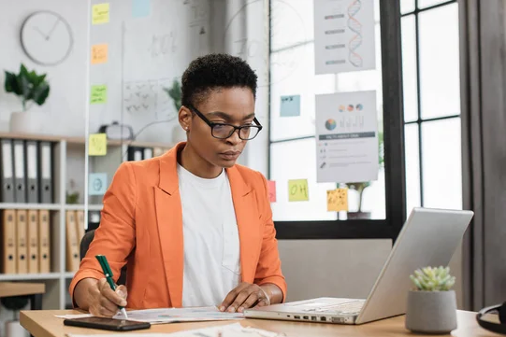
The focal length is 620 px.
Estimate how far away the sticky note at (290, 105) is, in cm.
273.2
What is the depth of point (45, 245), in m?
3.79
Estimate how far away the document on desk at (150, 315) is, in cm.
129.1
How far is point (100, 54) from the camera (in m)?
3.48
